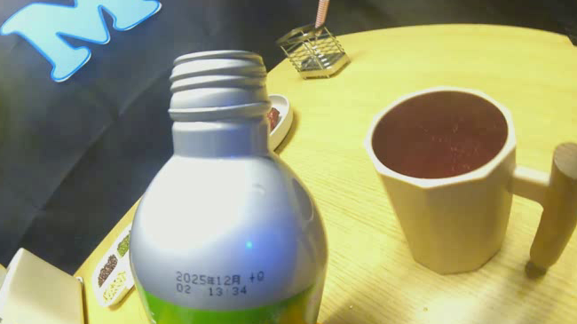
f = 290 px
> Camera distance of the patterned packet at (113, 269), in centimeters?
37.5 cm.
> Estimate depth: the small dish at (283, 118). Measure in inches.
Looks like 16.0 in.
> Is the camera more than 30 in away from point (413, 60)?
no
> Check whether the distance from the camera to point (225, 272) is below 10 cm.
yes
